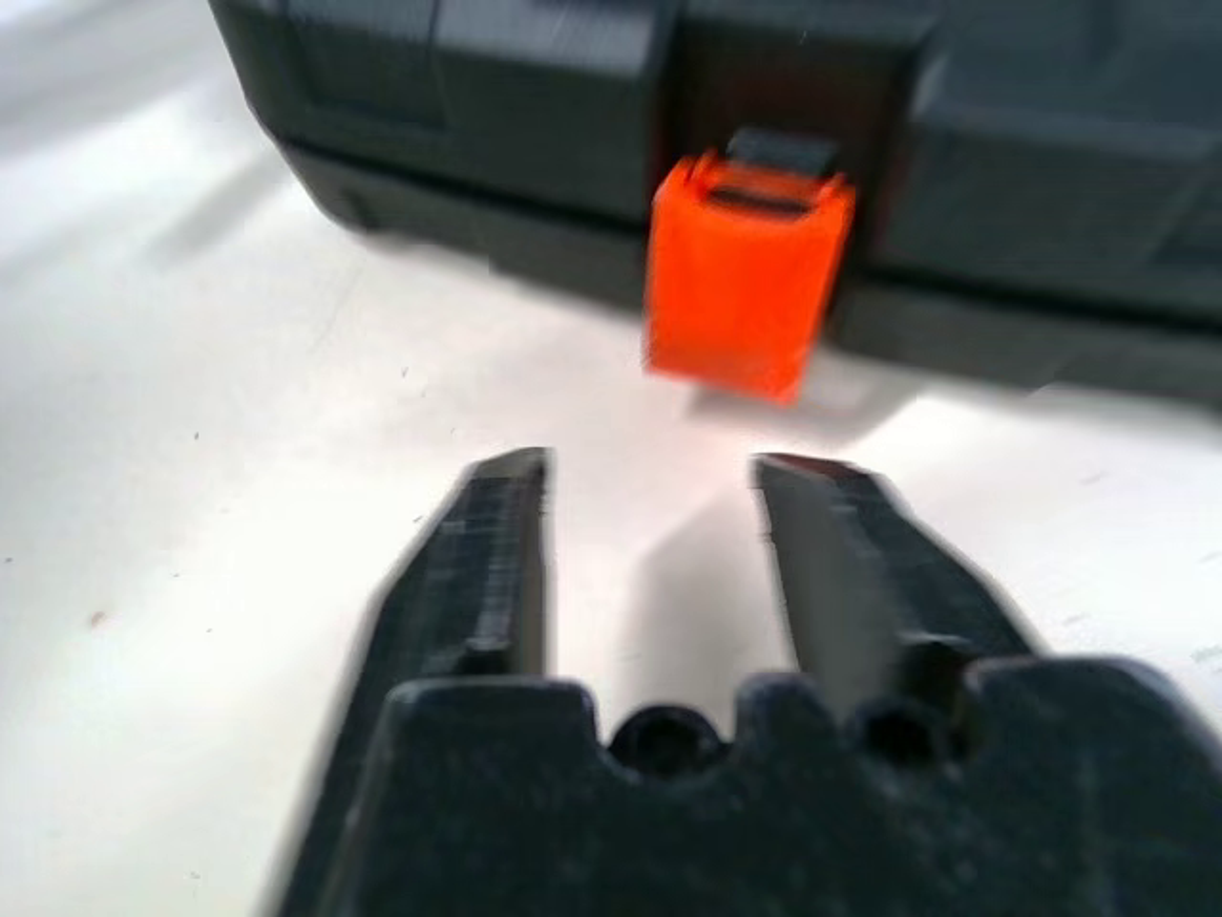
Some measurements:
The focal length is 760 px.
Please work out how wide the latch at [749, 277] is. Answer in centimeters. 2.9 cm
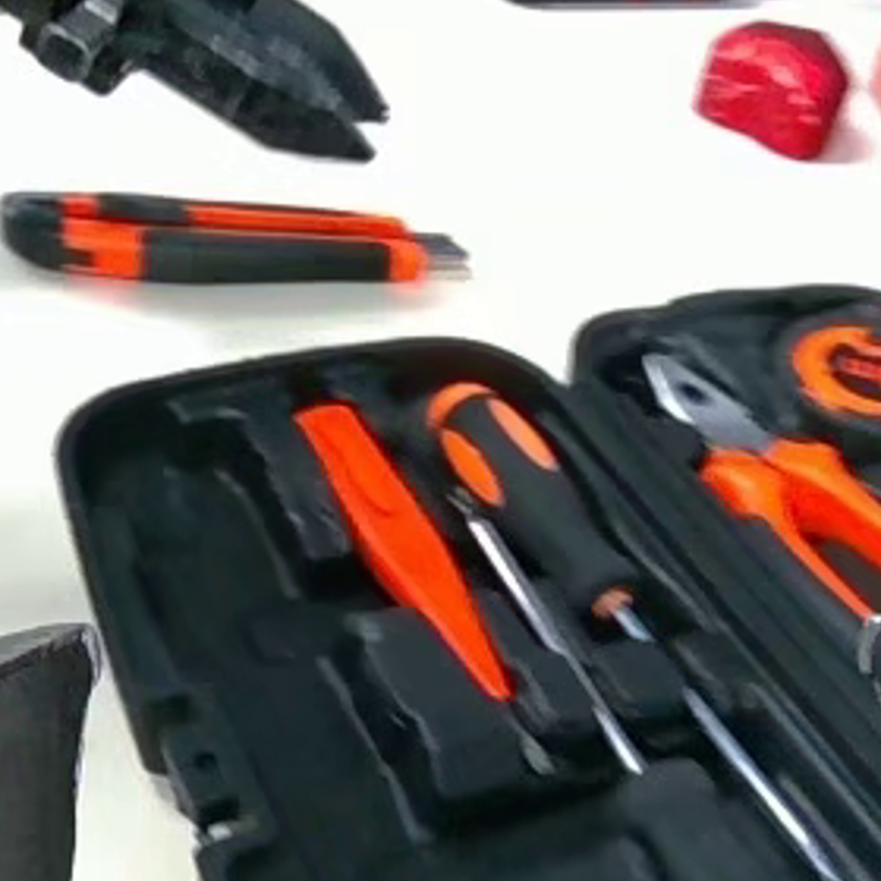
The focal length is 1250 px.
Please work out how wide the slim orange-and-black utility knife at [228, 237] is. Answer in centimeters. 2.6 cm
